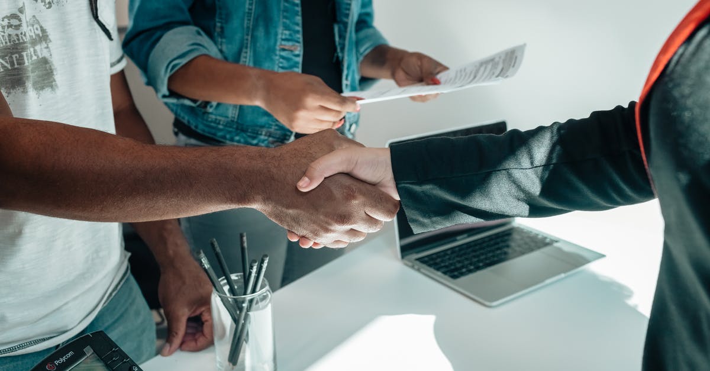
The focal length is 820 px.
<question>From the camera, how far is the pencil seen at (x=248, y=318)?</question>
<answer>approximately 1.01 m</answer>
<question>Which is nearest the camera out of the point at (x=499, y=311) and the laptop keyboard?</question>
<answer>the point at (x=499, y=311)</answer>
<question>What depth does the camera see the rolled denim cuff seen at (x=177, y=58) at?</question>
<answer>approximately 1.29 m</answer>
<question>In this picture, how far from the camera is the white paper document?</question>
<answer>approximately 1.35 m</answer>
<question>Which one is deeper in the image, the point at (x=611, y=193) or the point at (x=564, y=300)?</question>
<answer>the point at (x=564, y=300)</answer>
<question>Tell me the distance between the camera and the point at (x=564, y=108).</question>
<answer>approximately 1.62 m</answer>
